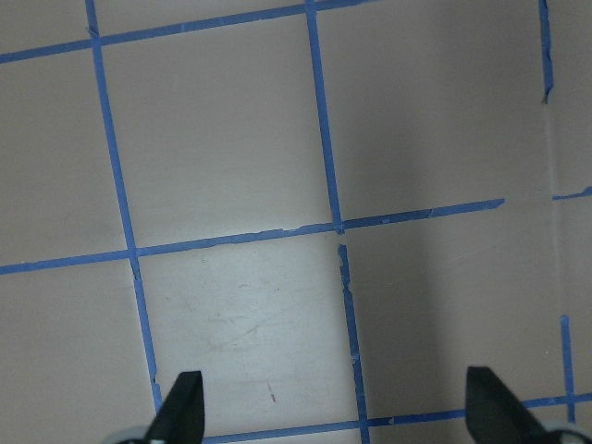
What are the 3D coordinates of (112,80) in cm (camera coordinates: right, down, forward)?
(-20.9, -15.5, 47.3)

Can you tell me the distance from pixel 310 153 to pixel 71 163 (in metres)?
0.27

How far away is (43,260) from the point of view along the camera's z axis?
0.51m

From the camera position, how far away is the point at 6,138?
48.6 centimetres

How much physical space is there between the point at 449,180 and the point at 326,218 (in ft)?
0.46

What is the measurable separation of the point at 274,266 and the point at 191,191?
0.416ft

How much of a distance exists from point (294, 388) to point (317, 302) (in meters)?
0.11

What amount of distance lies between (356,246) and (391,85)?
18.0 centimetres

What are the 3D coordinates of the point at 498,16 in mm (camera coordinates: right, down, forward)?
(203, -214, 450)

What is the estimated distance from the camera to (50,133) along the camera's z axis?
48.4 cm

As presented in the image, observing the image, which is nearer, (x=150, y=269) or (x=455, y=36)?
(x=455, y=36)

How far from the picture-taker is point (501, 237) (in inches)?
18.98

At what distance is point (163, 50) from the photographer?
46.6 centimetres

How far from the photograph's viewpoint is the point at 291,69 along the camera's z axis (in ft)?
1.53

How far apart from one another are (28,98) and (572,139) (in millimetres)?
597

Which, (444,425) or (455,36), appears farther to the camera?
(444,425)

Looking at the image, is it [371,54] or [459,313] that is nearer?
[371,54]

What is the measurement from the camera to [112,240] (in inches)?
19.67

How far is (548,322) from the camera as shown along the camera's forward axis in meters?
0.49

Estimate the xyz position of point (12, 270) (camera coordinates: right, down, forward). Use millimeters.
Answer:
(-343, 58, 509)

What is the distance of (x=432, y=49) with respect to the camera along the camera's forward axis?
45.7 centimetres
